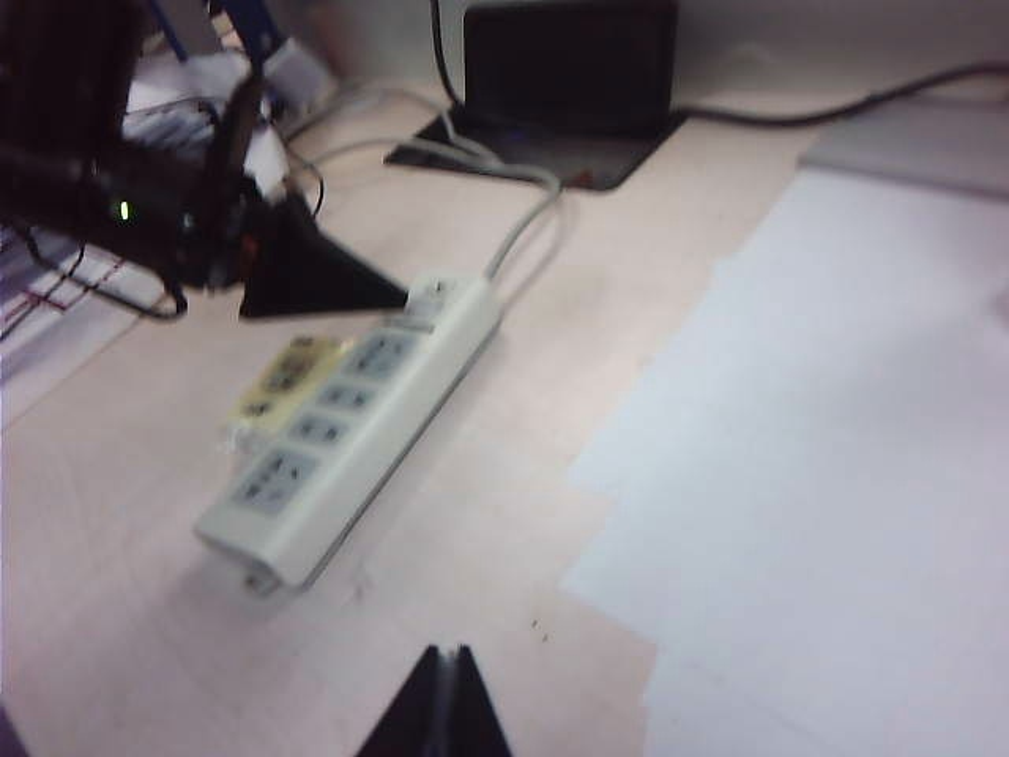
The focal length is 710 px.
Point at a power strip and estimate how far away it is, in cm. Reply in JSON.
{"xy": [303, 492], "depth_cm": 33.0}
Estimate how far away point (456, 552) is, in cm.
32.4
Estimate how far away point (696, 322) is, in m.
0.386
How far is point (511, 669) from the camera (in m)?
0.276
